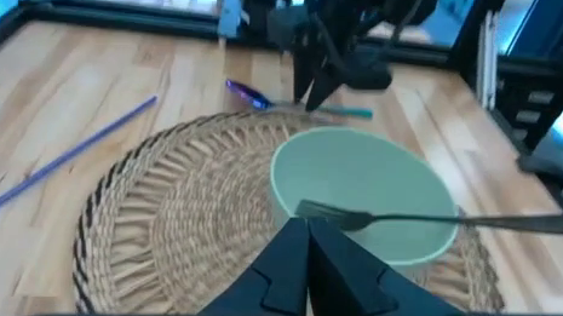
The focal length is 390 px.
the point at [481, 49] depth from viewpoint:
674 millimeters
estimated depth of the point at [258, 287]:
66 millimeters
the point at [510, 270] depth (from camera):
384 millimeters
